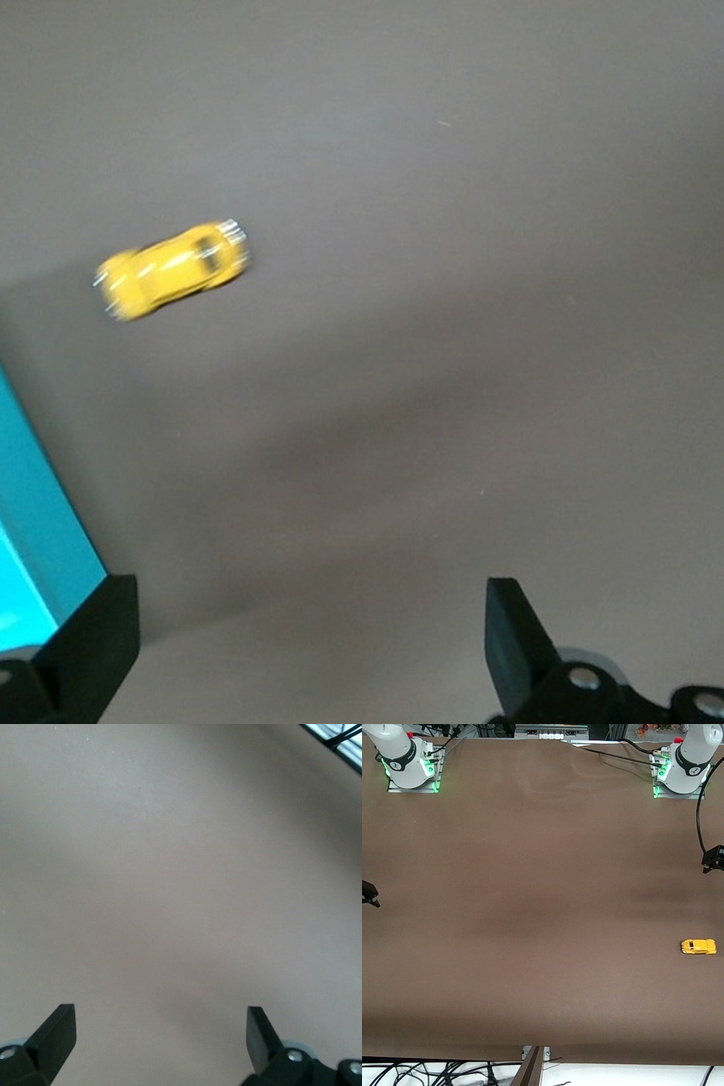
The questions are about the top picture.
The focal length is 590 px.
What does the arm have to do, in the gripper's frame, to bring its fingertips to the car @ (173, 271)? 12.8 cm left / 10.9 cm up / 30.4 cm forward
